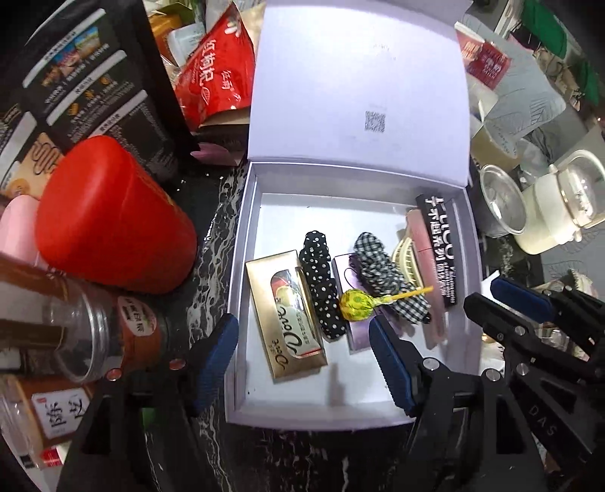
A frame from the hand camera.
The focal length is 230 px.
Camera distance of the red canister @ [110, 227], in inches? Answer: The camera is 4.1 inches from the red canister @ [110, 227].
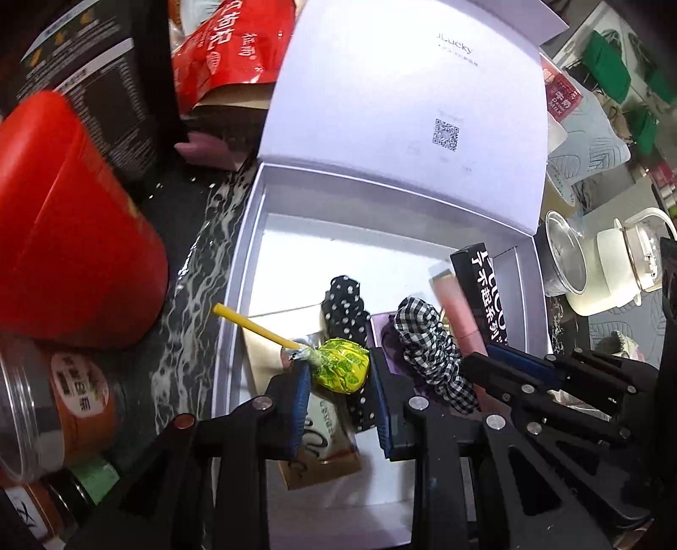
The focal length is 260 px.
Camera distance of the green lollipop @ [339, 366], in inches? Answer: The camera is 4.2 inches from the green lollipop @ [339, 366].
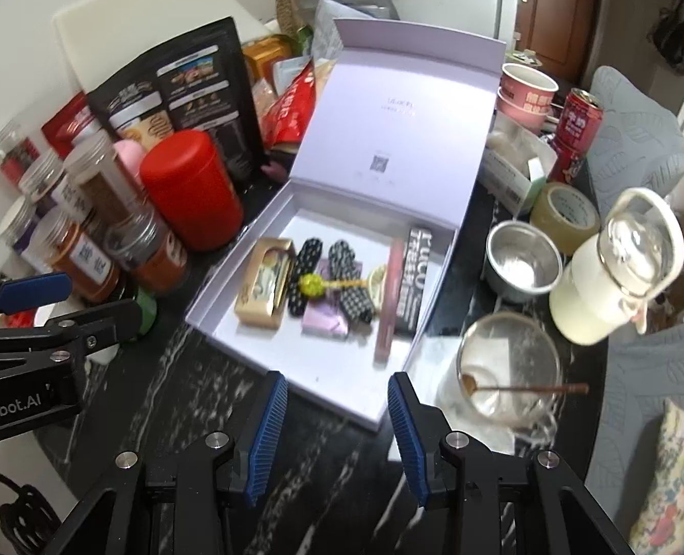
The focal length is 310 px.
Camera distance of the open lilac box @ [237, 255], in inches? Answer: The camera is 13.8 inches from the open lilac box @ [237, 255].
